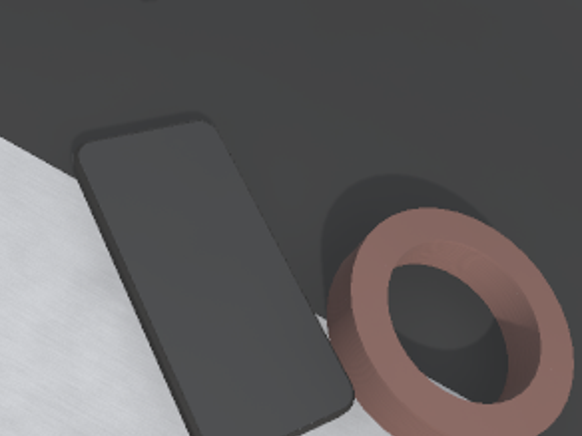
How far is the phone at x=212, y=291 from the spot at x=539, y=76?
The distance is about 11.1 inches.
Is the spot at x=184, y=355 nearer to the point the photo was taken from than the spot at x=451, y=78? Reply YES or NO.
YES
depth of the phone at x=212, y=291
It's about 12.5 inches away.
Need the farther of the spot at x=539, y=76 and the spot at x=533, y=343 from the camera.
The spot at x=539, y=76 is further.
the depth at the spot at x=525, y=355?
Maybe 14.1 inches.
